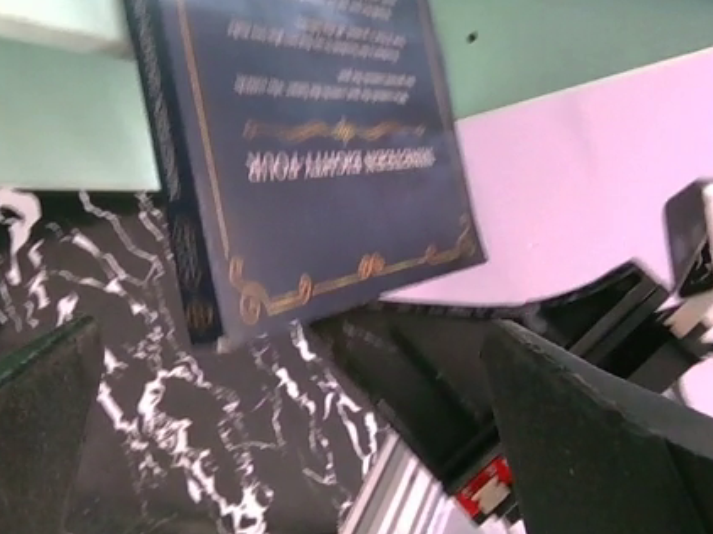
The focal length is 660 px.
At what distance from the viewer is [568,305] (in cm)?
22.3

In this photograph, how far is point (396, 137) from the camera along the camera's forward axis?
0.774 ft

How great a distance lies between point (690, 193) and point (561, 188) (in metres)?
0.28

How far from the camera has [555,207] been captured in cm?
53.0

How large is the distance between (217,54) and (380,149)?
0.243 ft

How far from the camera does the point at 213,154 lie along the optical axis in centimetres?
16.3

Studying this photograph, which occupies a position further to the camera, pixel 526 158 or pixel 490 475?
pixel 526 158

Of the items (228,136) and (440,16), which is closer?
(228,136)

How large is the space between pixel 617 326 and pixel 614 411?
137 millimetres

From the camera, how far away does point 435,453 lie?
23.2cm

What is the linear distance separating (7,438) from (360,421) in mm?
495

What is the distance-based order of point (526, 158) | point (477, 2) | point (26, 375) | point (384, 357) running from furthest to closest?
point (526, 158), point (477, 2), point (384, 357), point (26, 375)

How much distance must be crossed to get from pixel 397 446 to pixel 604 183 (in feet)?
0.97

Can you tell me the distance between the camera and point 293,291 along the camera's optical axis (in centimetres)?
18.0

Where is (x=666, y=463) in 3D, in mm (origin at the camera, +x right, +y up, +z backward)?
(35, -22, -78)

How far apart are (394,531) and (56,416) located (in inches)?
20.86

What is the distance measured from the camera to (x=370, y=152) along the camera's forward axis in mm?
221

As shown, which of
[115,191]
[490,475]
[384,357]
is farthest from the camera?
[115,191]

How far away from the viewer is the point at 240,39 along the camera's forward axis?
0.584ft

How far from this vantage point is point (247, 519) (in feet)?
1.47

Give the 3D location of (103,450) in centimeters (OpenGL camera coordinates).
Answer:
(-14.1, -10.3, -36.1)

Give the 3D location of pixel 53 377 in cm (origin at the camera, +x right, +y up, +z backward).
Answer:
(-5.2, -1.9, -11.0)

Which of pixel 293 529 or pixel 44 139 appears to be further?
pixel 293 529
